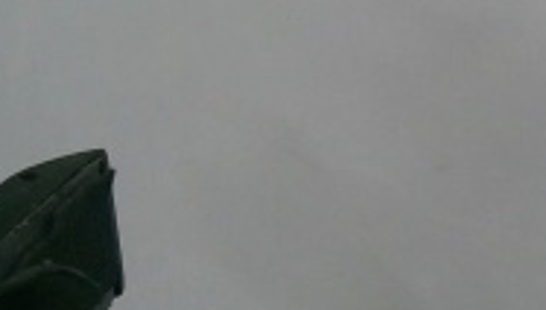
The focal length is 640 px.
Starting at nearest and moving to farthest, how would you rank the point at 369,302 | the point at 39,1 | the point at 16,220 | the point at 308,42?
the point at 16,220, the point at 369,302, the point at 308,42, the point at 39,1

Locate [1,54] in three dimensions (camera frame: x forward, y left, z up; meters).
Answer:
(0.239, 0.094, 0.036)

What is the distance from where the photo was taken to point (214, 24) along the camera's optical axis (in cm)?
23.1

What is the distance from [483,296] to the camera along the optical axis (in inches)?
6.58

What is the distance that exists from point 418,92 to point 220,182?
0.07 meters

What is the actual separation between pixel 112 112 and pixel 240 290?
0.08 meters

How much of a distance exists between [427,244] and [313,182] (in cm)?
3.9

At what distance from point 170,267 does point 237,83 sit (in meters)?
0.07

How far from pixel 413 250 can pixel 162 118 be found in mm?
92

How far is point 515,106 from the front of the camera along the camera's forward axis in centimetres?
19.4

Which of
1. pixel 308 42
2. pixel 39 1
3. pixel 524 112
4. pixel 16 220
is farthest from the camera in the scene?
pixel 39 1

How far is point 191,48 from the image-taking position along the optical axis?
0.745 feet

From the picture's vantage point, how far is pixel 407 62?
8.23 inches

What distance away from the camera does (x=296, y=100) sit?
209 mm

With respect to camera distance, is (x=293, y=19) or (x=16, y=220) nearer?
(x=16, y=220)

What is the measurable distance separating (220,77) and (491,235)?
10.3cm

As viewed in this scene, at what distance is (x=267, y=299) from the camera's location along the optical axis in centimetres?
17.8

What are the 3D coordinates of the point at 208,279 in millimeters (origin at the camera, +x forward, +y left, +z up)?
(184, 17, -35)

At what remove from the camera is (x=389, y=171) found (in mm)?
191

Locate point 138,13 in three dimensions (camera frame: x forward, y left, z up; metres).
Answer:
(0.240, 0.048, 0.052)

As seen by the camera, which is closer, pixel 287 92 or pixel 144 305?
pixel 144 305

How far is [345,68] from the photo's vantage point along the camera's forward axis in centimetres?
21.2
